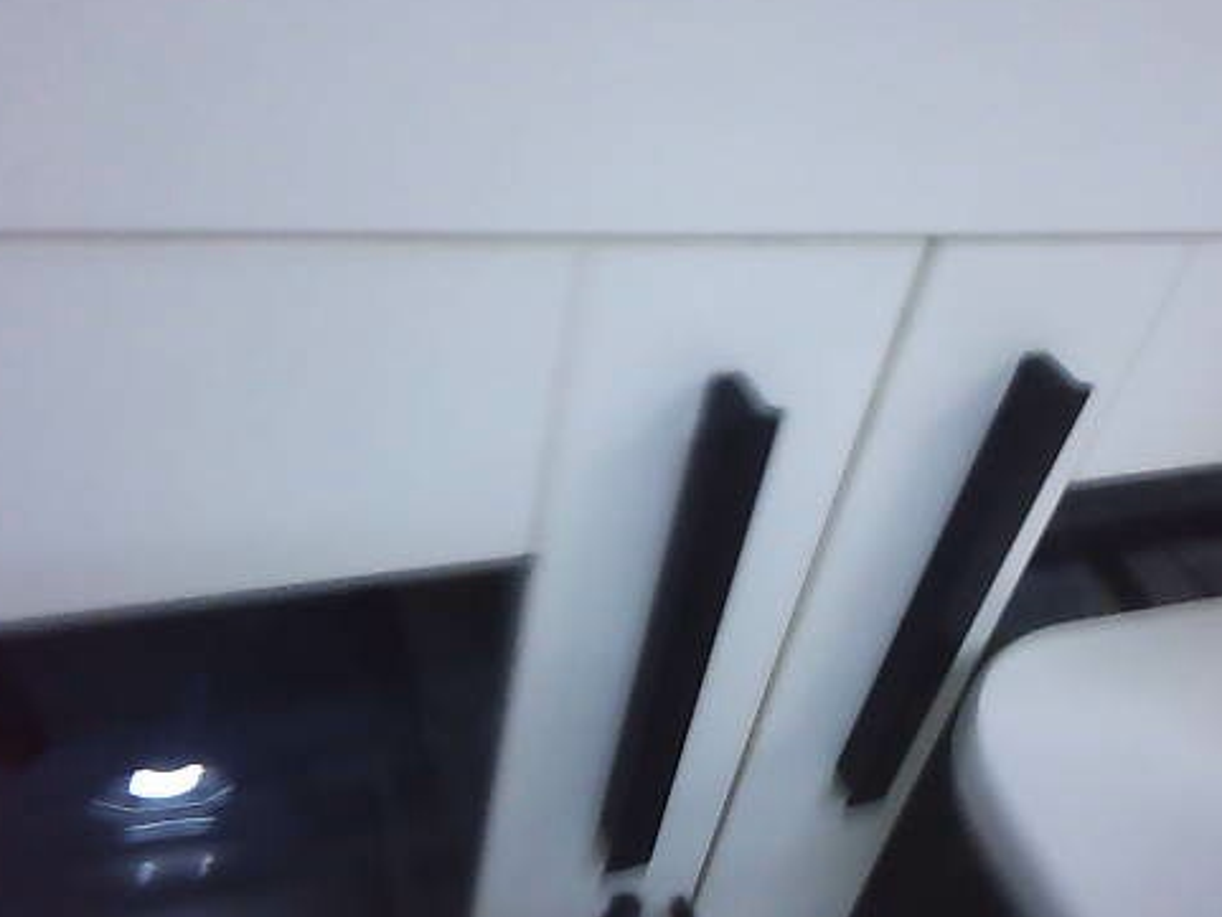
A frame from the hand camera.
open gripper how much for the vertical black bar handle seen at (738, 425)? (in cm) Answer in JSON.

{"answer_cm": 1.5}

